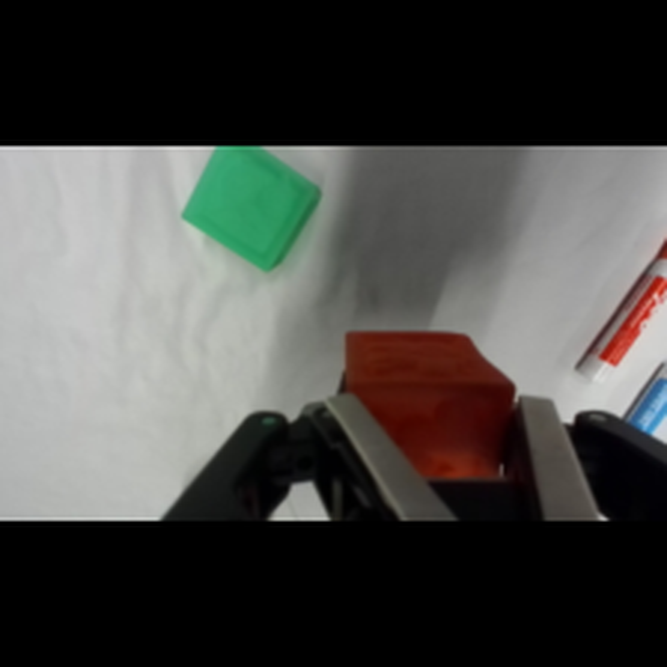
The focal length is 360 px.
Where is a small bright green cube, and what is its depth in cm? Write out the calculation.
Pixel: (251, 203)
Opposite edges: (205, 172), (297, 232)
Apparent size = √((297 − 205)² + (232 − 172)²) = 110 px
True size ≈ 5.8 cm
Depth = focal length × true size / apparent size = 360 × 5.8 / 110 = 19.0 cm
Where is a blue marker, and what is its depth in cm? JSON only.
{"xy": [647, 415], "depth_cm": 27.8}
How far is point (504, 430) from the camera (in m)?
0.120
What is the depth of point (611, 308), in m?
0.268
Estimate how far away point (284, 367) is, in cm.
28.1
